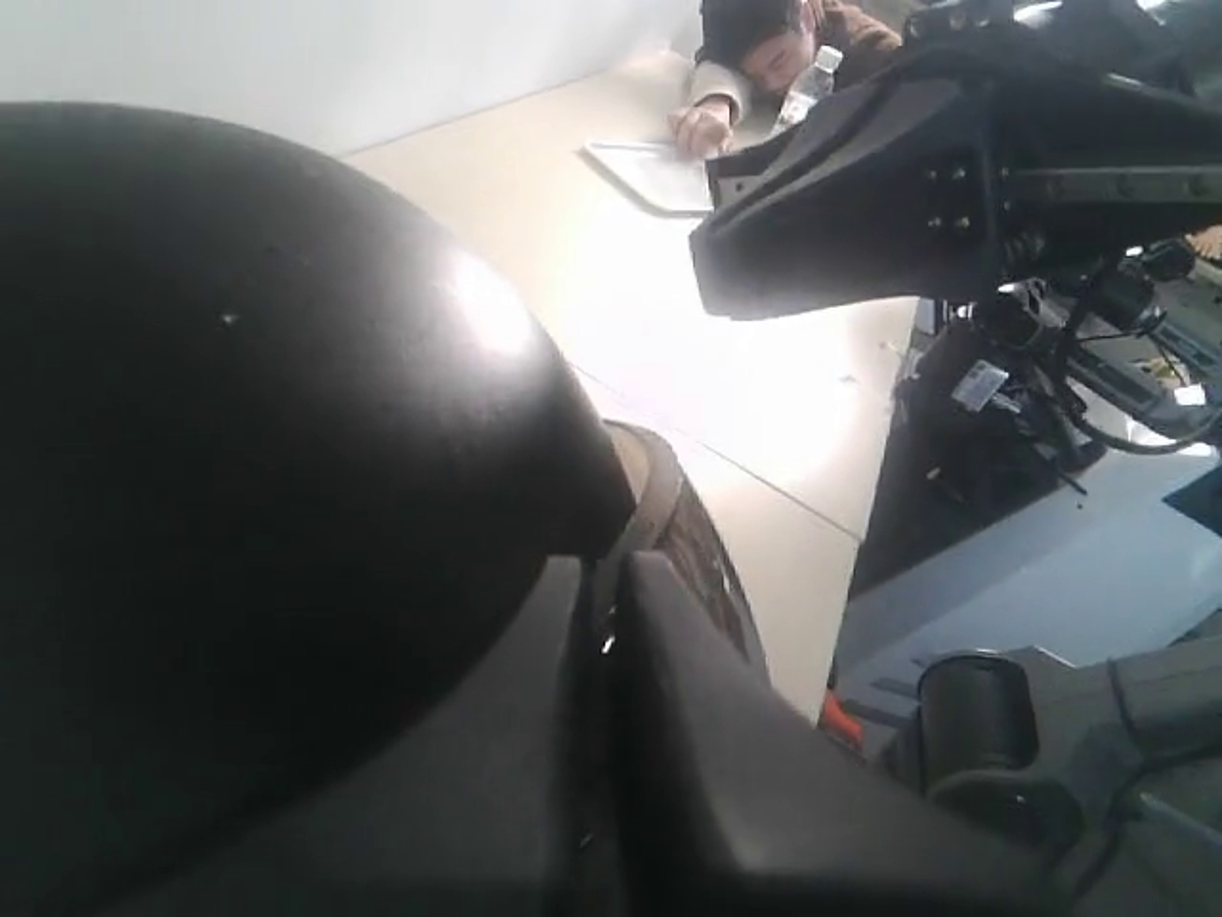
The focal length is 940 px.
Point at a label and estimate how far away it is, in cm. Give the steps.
Pixel: (982, 383)
Edges: (963, 406), (994, 368)
Span in the image = sqrt((994 - 963)**2 + (406 - 368)**2) = 49 px
Actual span ~ 6.0 cm
Distance = focal length * actual span / span in the image = 940 * 6.0 / 49 = 115.1 cm
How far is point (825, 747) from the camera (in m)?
0.07
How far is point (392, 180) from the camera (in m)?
1.12
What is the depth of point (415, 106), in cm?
117.6
